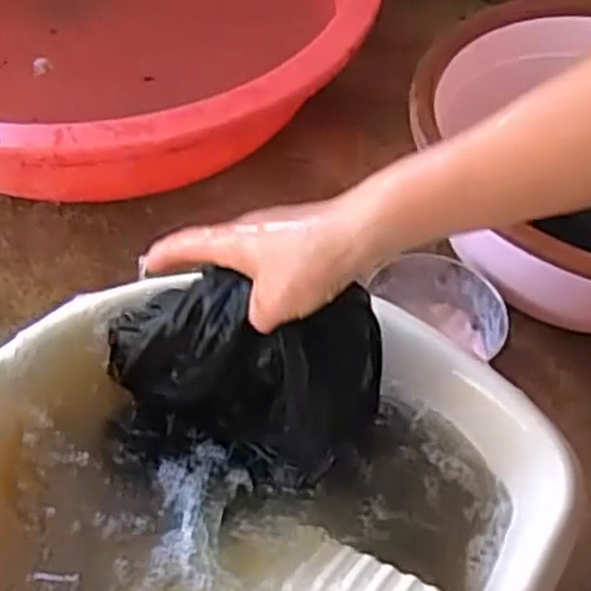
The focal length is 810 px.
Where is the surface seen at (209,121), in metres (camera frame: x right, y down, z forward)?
(-0.082, -0.165, 0.765)

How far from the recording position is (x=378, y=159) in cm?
98.6

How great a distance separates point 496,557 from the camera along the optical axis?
1.799 ft

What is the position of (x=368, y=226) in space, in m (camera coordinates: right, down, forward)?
(0.037, -0.035, 0.414)

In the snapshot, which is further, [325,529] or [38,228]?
[38,228]

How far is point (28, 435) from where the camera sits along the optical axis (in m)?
0.57

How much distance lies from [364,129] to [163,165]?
291mm

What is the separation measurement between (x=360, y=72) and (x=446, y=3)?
0.19 meters

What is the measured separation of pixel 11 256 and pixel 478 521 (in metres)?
0.55

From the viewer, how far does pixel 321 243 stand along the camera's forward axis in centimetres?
42.4

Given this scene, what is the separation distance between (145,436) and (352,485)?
0.512ft

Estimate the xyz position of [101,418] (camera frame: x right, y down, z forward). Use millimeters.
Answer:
(-143, 90, 590)

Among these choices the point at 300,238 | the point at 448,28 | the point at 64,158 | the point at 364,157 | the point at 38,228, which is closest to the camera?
the point at 300,238

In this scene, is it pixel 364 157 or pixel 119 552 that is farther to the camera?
pixel 364 157

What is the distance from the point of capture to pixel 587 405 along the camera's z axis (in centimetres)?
77.3

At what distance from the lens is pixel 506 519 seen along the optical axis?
0.58m

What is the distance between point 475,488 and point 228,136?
41.4 cm

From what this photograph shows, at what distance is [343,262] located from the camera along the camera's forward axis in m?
0.43

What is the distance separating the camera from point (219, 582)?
1.718 feet

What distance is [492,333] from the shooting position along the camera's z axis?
788 mm

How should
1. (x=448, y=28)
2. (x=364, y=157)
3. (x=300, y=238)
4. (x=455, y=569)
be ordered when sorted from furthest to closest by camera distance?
(x=448, y=28), (x=364, y=157), (x=455, y=569), (x=300, y=238)

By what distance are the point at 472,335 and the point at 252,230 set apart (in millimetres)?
412

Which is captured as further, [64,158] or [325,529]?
[64,158]
